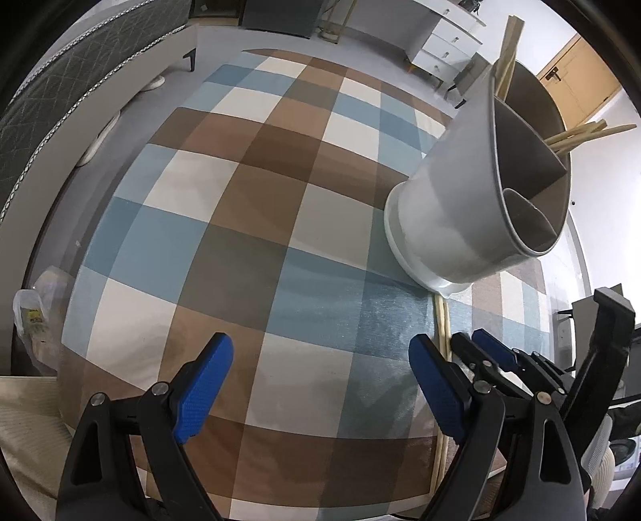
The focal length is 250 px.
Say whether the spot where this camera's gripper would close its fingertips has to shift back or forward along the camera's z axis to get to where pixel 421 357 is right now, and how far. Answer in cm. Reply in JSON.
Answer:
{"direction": "back", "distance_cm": 3.1}

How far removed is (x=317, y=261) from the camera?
18.2 centimetres

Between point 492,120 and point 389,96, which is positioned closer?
point 492,120

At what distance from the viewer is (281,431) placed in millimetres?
137

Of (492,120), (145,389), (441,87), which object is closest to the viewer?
(492,120)

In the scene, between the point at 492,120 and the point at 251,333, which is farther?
the point at 251,333

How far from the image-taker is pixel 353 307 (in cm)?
17.8

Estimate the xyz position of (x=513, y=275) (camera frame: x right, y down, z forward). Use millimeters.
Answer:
(262, 2, 259)

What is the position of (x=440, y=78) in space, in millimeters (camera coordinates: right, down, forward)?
(870, -1413, 1208)

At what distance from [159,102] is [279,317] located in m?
0.946

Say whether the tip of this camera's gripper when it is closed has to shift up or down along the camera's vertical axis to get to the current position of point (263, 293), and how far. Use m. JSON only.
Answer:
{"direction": "up", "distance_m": 0.022}

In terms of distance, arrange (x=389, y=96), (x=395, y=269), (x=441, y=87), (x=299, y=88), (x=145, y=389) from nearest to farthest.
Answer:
(x=145, y=389), (x=395, y=269), (x=299, y=88), (x=389, y=96), (x=441, y=87)

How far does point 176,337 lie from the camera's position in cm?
13.6

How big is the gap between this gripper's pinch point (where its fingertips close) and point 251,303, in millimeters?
55

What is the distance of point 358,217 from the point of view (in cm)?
20.6

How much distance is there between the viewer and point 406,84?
1.129m

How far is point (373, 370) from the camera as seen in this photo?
0.549 feet

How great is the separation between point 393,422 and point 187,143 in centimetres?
29.4

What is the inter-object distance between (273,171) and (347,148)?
88mm

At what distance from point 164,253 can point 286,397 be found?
12.9cm

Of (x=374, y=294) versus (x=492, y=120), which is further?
(x=374, y=294)

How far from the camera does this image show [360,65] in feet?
3.458

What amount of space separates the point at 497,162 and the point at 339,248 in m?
0.129

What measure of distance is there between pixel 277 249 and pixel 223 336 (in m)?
0.083

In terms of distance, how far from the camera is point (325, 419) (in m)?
0.147

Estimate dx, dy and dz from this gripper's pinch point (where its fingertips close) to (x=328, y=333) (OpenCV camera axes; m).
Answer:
(0.006, 0.006, 0.037)

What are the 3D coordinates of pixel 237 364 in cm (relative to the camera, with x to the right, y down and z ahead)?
(-5.2, 5.8, 14.3)
